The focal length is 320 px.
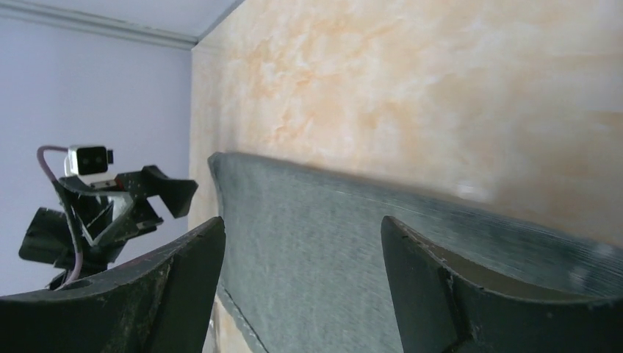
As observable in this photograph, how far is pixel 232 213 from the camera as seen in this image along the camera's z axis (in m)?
0.490

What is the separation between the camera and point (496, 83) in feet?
0.462

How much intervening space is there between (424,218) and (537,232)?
0.056 m

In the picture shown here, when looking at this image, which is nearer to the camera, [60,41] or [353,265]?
[353,265]

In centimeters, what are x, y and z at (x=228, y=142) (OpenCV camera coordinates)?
(-13.1, -5.7, 50.2)

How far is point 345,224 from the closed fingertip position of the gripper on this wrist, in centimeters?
9.4

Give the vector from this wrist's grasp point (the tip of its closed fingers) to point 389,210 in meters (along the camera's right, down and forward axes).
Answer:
(0.052, 0.000, 0.049)

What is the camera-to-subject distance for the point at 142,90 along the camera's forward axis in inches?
29.90

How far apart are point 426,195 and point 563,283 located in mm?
71

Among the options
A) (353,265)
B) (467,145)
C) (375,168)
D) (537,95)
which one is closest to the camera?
(537,95)

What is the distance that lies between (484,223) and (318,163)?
0.494 feet

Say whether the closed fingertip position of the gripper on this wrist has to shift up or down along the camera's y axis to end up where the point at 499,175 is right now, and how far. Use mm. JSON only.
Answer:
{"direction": "up", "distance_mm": 22}

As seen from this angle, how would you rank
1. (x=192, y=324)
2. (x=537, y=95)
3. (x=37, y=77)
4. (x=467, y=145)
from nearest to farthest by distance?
(x=192, y=324), (x=537, y=95), (x=467, y=145), (x=37, y=77)

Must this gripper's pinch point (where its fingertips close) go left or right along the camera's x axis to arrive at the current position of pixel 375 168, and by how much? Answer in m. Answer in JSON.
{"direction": "right", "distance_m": 0.046}

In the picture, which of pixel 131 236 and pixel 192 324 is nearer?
pixel 192 324

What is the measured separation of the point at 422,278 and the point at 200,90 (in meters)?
0.693

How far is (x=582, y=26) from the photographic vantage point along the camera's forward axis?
11.4cm

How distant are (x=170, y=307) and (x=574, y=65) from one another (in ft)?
0.524

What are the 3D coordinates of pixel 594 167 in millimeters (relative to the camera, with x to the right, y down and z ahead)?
(101, -4, 111)

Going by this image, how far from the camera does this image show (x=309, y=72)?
0.925 feet

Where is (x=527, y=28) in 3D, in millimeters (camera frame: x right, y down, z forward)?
(89, -62, 130)

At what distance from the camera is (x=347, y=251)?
0.773 feet

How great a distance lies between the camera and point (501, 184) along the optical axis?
14.0 cm

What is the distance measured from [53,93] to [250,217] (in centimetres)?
58.8

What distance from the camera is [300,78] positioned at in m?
0.296

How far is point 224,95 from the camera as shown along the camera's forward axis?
52.1 centimetres

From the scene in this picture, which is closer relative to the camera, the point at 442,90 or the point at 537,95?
the point at 537,95
